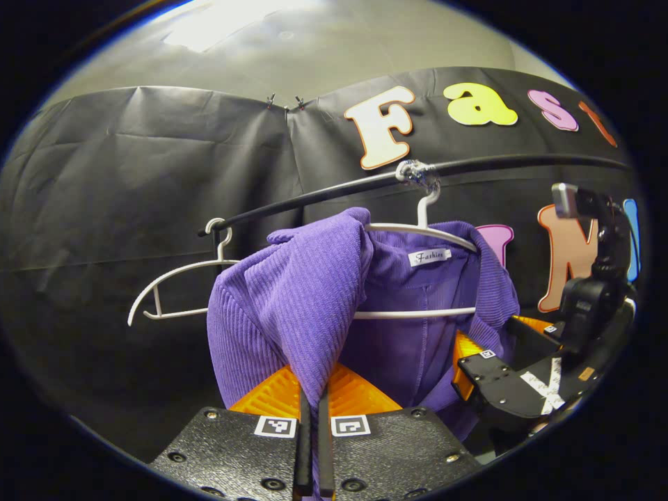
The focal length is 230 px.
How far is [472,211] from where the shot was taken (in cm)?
46.1

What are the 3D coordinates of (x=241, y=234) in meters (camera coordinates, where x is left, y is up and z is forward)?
(0.253, 0.050, 0.574)

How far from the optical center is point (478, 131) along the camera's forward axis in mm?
432

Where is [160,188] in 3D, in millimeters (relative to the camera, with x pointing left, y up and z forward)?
(421, 178, 405)

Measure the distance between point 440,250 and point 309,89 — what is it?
1.080 m

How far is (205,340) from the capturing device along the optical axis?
1.445ft

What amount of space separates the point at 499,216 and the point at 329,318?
524 millimetres

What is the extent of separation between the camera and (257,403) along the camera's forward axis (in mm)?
73

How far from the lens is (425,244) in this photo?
23.0 centimetres

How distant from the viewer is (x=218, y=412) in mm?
53

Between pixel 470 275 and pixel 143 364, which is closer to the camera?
pixel 470 275

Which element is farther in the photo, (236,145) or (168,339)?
(236,145)

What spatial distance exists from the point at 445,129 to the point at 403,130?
130 mm

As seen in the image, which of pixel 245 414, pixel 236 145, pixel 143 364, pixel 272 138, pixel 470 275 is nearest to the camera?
pixel 245 414

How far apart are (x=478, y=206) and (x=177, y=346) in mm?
817

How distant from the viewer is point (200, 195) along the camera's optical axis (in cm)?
49.4

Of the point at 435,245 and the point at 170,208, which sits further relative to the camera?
the point at 170,208

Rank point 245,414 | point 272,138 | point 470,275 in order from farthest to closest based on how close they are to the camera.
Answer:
1. point 272,138
2. point 470,275
3. point 245,414

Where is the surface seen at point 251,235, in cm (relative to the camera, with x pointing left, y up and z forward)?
(23.3, 4.9, 59.8)

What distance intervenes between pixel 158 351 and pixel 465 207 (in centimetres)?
83.1

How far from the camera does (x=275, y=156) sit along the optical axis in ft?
2.339

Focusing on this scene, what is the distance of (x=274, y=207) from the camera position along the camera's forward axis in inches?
12.10

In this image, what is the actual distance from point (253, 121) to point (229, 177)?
0.323 meters
